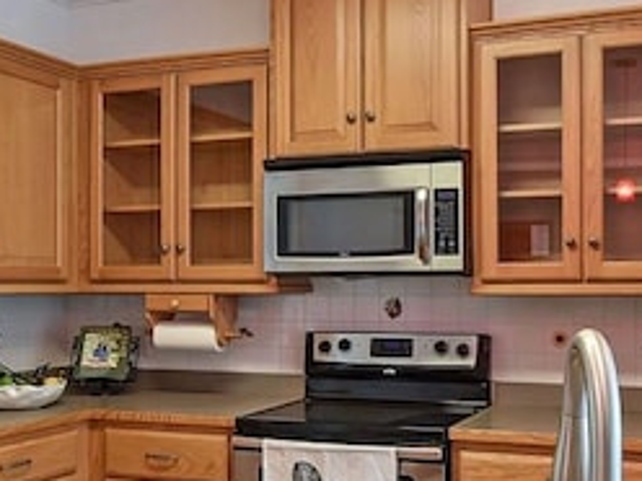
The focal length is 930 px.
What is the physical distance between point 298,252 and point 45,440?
1039 millimetres

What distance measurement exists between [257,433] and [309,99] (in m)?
1.13

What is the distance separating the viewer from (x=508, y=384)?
3.23 metres

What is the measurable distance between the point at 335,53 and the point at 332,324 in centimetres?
101

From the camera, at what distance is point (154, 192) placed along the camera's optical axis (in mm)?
3520

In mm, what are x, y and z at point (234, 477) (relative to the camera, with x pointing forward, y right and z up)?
(2928, -278, -757)

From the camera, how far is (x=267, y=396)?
349 cm

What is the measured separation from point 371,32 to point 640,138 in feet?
3.04

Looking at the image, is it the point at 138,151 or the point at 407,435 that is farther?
the point at 138,151

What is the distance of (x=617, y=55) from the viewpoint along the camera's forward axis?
290 centimetres

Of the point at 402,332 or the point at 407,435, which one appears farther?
the point at 402,332

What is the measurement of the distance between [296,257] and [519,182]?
78cm

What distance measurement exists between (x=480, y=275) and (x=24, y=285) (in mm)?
1578

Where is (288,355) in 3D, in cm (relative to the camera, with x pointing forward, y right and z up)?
(356, -13, -45)

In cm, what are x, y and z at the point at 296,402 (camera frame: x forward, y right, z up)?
(336, -9, -59)

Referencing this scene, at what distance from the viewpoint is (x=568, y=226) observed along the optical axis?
9.52 feet

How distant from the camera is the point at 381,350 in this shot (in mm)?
3375

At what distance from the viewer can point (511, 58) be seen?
2.99m

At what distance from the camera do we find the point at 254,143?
3341mm

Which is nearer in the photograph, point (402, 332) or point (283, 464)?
point (283, 464)

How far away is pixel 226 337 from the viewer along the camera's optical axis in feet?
11.5
